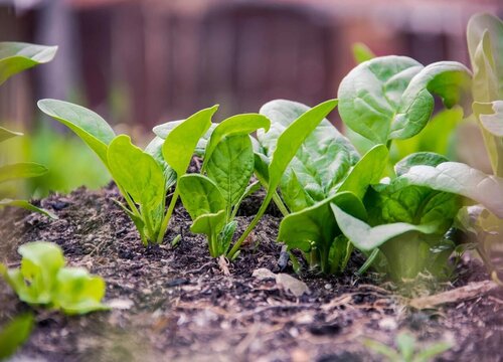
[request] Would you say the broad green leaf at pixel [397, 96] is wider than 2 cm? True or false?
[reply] True
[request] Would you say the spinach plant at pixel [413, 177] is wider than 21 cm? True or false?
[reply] False
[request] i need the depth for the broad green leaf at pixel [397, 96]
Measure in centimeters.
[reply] 60 cm
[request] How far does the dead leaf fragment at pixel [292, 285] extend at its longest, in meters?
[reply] 0.02 m
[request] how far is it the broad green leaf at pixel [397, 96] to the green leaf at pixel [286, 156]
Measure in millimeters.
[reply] 96 mm
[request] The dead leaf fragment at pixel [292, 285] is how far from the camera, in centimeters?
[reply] 53 cm
